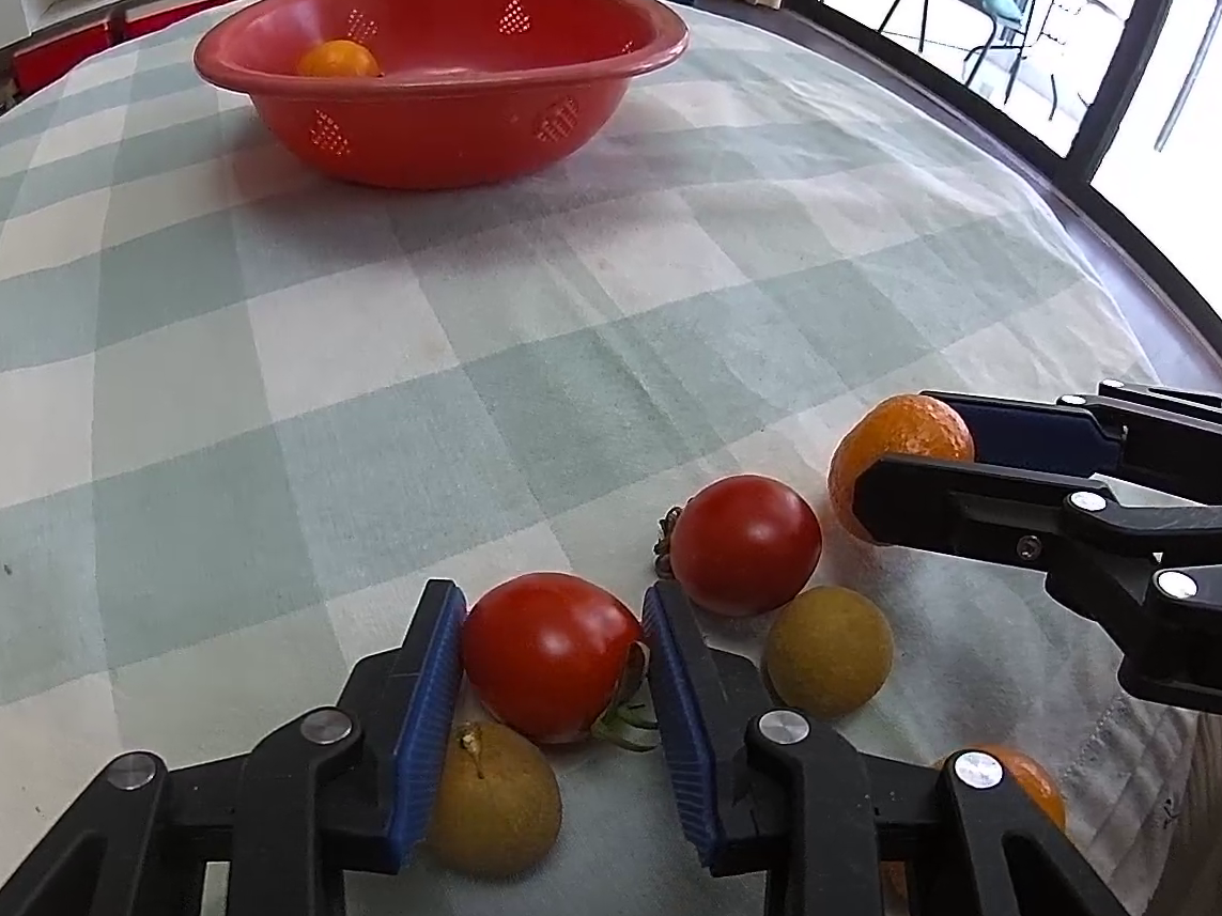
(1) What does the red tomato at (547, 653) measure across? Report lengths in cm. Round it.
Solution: 3cm
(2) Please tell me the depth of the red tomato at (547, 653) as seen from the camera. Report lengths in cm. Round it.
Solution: 10cm
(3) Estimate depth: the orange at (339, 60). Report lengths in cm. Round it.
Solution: 24cm
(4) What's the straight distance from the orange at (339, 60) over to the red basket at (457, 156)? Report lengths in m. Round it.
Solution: 0.10m
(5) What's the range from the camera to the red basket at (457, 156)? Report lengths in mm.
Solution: 206mm
